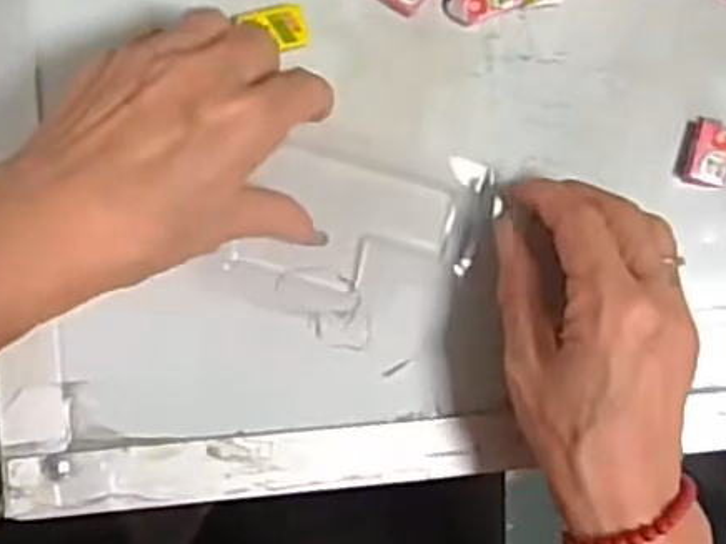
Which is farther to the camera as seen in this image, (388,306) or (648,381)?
(388,306)

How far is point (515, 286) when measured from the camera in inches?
14.06

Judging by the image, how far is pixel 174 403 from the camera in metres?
0.38

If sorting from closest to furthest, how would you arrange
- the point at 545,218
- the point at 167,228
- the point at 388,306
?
the point at 167,228, the point at 545,218, the point at 388,306

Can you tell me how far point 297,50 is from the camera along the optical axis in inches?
15.02

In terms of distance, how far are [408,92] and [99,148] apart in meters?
0.15

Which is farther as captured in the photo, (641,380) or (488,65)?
(488,65)

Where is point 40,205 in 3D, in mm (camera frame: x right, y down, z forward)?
(-92, -19, 278)

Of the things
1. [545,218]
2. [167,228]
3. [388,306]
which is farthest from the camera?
[388,306]

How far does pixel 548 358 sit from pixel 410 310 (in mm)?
71

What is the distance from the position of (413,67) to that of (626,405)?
0.525 ft

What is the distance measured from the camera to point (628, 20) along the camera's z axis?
397 millimetres

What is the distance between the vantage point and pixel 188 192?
0.994 ft

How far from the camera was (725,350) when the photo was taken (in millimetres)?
406

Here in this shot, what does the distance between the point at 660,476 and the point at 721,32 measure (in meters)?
0.19

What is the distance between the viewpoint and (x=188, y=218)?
305mm

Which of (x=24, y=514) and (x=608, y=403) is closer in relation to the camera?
(x=608, y=403)

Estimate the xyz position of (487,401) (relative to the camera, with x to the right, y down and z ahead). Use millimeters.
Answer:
(50, 52, 387)

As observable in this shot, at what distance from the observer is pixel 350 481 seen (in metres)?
0.39

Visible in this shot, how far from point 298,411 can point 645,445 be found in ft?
0.45

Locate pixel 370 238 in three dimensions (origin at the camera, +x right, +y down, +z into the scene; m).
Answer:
(0.003, -0.014, 0.390)

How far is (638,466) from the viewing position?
1.057 ft

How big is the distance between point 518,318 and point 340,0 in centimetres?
14.7
